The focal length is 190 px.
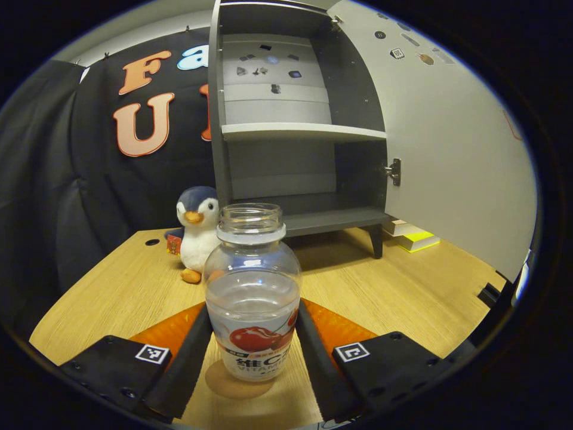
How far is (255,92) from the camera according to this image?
19.45 inches

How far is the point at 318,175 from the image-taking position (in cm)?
59.0

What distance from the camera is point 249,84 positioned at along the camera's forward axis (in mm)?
482

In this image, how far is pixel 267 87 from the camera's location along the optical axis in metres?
0.498

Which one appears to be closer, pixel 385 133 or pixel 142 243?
pixel 385 133

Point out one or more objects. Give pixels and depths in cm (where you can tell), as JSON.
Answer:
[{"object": "open cabinet", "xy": [289, 137]}, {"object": "table", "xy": [120, 292], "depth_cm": 27.5}]

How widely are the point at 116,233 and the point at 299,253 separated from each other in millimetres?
894

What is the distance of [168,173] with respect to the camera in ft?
2.151

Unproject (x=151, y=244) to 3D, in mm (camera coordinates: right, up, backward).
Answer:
(-463, -119, -537)

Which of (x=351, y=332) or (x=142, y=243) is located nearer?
(x=351, y=332)

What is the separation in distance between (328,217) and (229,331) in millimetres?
313

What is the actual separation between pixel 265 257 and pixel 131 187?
2.840 ft

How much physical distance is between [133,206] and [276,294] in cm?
88.1

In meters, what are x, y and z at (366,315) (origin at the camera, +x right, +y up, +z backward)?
(0.149, -0.193, -0.271)

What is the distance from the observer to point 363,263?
1.422ft

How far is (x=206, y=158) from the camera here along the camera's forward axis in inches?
26.66

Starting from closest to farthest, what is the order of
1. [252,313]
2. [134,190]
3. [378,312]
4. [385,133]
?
[252,313] < [378,312] < [385,133] < [134,190]

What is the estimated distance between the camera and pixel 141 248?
502mm
